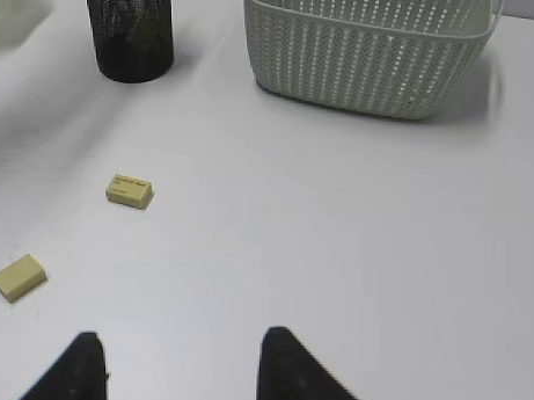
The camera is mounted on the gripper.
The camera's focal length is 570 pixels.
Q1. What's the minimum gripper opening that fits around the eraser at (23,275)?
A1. Around 1.2 inches.

